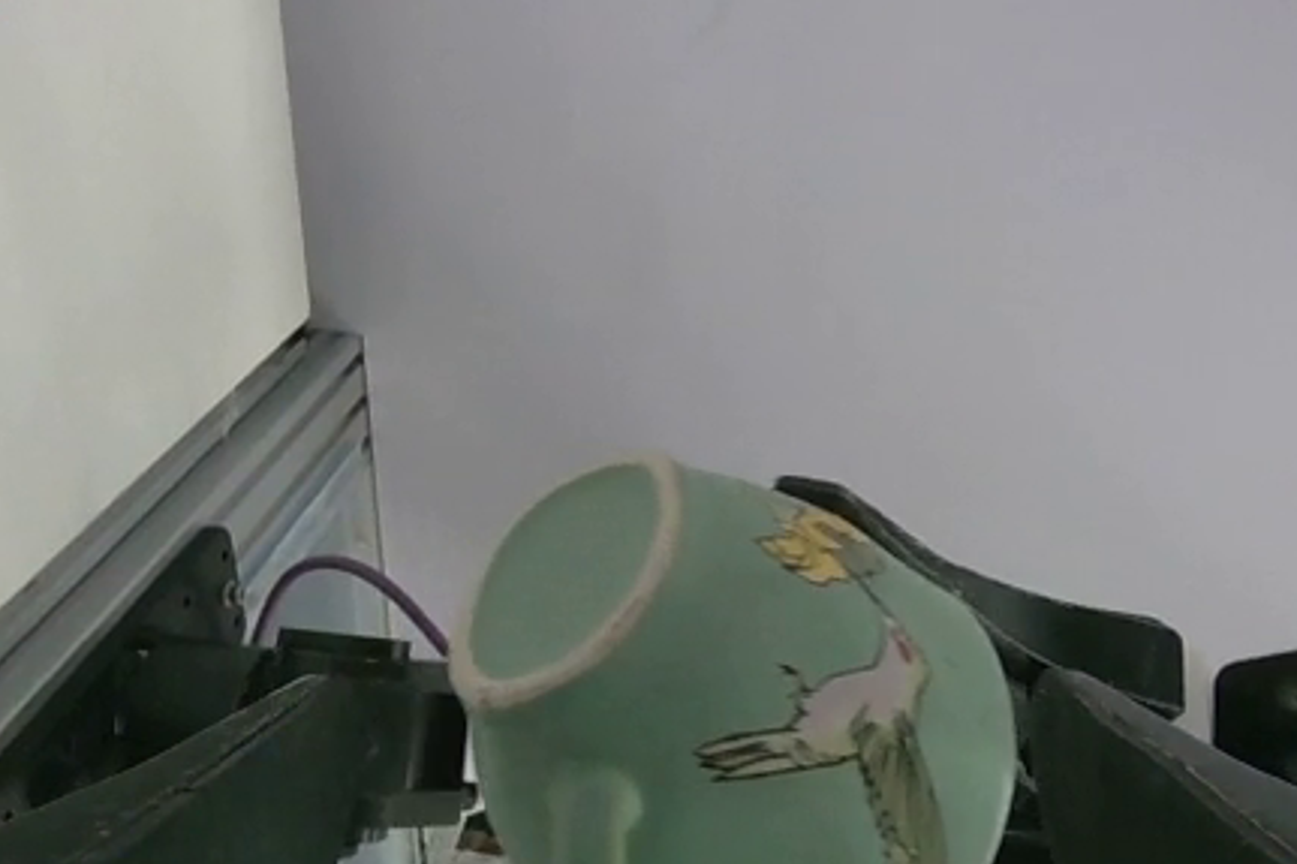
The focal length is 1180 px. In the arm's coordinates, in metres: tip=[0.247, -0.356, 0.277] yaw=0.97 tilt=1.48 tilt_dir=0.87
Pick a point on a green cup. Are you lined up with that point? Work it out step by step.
Green cup: at (741, 724)
Spot straight below the gripper: (687, 698)
Offset right in the picture ≈ 0.001 m
Offset up in the picture ≈ -0.007 m
Picture right, in the arm's axes = (cos(yaw), sin(yaw)) = (cos(0.97), sin(0.97)) = (0.565, 0.825)
Picture up, in the arm's axes = (-sin(yaw), cos(yaw)) = (-0.825, 0.565)
Move = offset right × picture right + offset up × picture up = 0.001 × (0.565, 0.825) + (-0.007) × (-0.825, 0.565) = (0.006, -0.003) m
Goal = tip + move = (0.247, -0.356) + (0.006, -0.003) = (0.253, -0.359) m
Length of the move = √(0.006² + (-0.003)²) = 0.007 m
Lined up (within 0.02 m)? 0.007 < 0.02, so yes
